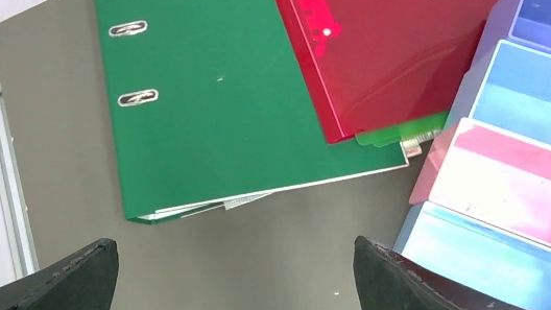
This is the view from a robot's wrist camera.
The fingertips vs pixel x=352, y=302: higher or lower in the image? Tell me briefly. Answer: In the image, the fingertips appear higher than pixel x=352, y=302.
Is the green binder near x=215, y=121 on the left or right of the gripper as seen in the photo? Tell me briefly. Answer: Confirmed: left.
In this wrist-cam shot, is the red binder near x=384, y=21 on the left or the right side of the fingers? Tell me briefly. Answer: Right.
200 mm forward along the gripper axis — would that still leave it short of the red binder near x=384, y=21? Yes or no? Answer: Yes
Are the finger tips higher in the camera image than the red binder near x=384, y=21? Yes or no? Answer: No.
